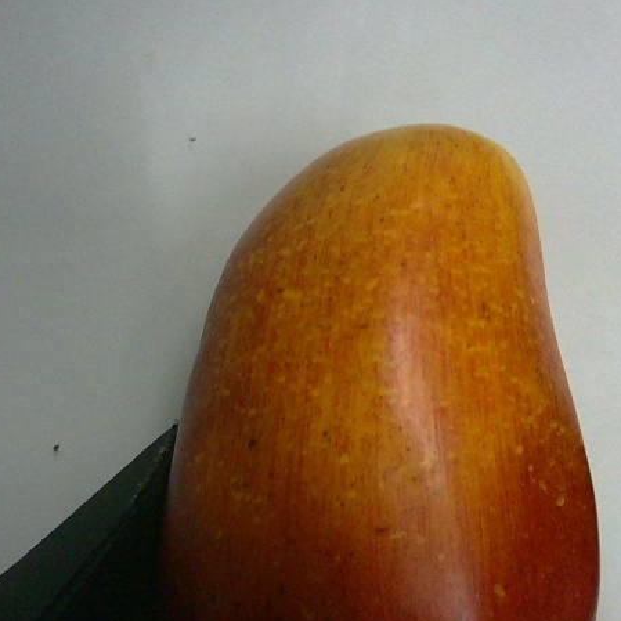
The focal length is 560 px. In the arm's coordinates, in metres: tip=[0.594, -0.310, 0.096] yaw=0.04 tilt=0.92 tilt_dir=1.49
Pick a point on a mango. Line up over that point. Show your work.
Mango: pixel (389, 419)
Going straight down, the gripper lands at: (422, 445)
Error right in the picture ≈ -0.012 m
Error up in the picture ≈ -0.003 m
Picture right, in the arm's axes = (cos(yaw), sin(yaw)) = (cos(0.04), sin(0.04)) = (0.999, 0.040)
Picture up, in the arm's axes = (-sin(yaw), cos(yaw)) = (-0.040, 0.999)
Move = error right · picture right + error up · picture up = -0.012 · (0.999, 0.040) + (-0.003) · (-0.040, 0.999) = (-0.012, -0.003) m
Goal = tip + move = (0.594, -0.310) + (-0.012, -0.003) = (0.582, -0.313) m
Distance to move = √((-0.012)² + (-0.003)²) = 0.012 m
Lined up before moving (within 0.02 m)? 0.012 < 0.02, so yes
